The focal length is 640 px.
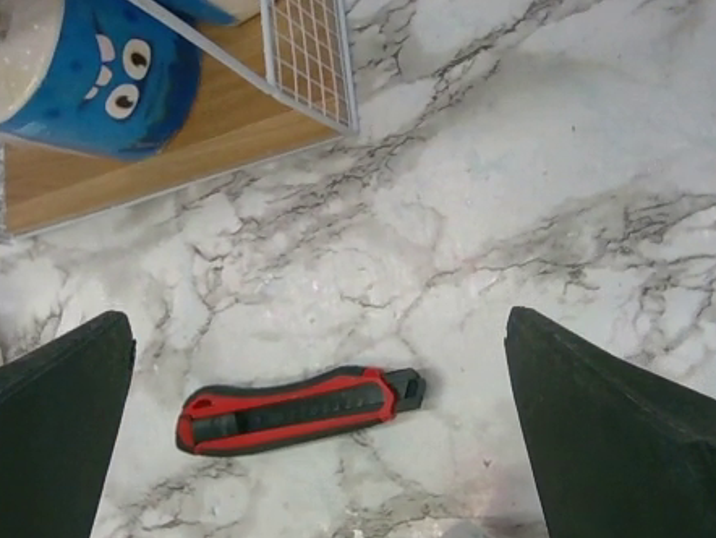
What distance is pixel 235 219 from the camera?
1.264 feet

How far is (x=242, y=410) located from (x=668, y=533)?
0.300m

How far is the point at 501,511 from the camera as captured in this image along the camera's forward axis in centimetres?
30.2

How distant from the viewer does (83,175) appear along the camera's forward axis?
43.2 centimetres

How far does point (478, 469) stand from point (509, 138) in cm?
16.0

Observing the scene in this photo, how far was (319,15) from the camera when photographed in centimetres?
35.4

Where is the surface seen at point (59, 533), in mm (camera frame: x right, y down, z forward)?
(-52, 46, 110)

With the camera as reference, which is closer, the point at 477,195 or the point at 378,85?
the point at 477,195

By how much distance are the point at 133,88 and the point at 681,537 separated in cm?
34.3

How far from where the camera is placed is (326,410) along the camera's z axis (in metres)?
0.334

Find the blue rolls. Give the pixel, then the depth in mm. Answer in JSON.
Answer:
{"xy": [63, 54], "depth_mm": 306}

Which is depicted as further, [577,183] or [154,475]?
[154,475]

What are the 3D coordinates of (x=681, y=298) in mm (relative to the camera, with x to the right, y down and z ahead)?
(137, 13, 273)

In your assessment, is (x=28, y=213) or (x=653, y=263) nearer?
(x=653, y=263)

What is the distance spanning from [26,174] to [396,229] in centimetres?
29.8

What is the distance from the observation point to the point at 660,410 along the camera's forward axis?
0.086 meters

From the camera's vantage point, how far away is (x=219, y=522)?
376 mm

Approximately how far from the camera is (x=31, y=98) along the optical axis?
0.308 metres
